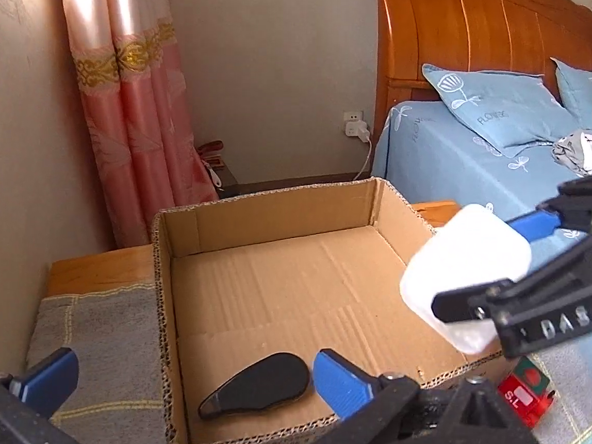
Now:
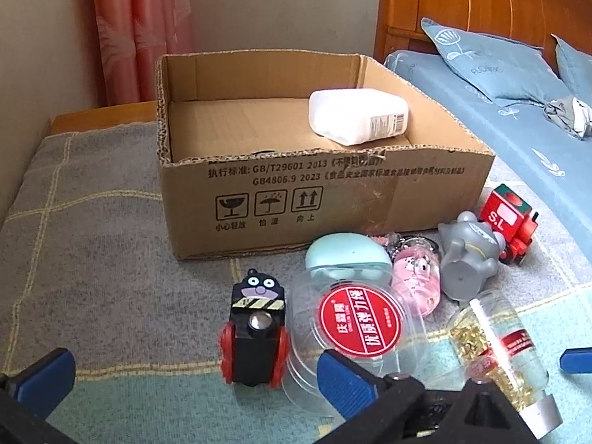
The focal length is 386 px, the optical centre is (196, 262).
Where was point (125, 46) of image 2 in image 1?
[119, 154]
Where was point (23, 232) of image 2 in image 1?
hidden
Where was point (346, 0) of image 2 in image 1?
[344, 51]
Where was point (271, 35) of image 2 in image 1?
[270, 97]
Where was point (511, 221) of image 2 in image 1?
[527, 402]
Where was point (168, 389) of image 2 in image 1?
out of view
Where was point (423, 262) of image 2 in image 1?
out of view
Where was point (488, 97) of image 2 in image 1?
[496, 148]
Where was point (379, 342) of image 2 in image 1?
out of view
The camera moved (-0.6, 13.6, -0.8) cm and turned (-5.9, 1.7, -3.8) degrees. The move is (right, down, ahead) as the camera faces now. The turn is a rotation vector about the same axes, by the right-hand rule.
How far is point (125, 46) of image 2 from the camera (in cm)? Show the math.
In image 1: (119, 154)
Lens distortion: too large to triangulate
Depth by eye ≈ 63.2 cm
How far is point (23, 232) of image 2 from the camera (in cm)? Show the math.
In image 1: hidden, so can't triangulate
Depth by eye ≈ 29.3 cm
